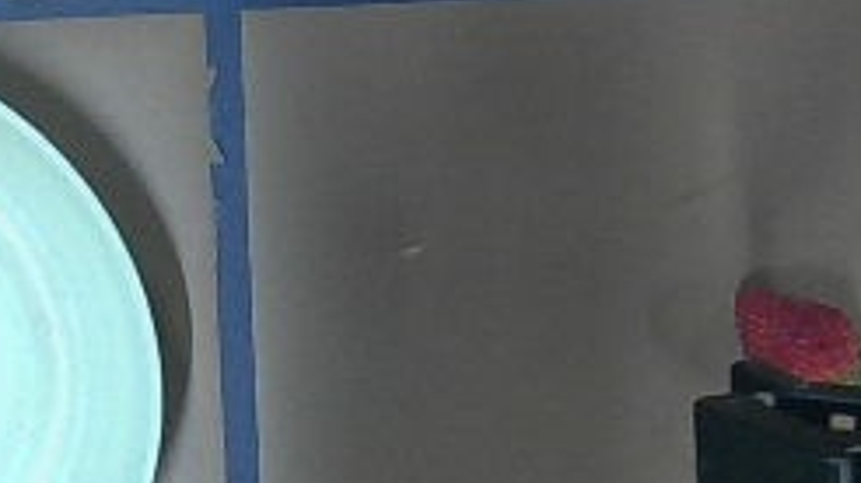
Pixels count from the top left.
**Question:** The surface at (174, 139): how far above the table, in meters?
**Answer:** roughly 0.000 m

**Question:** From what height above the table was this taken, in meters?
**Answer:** roughly 0.452 m

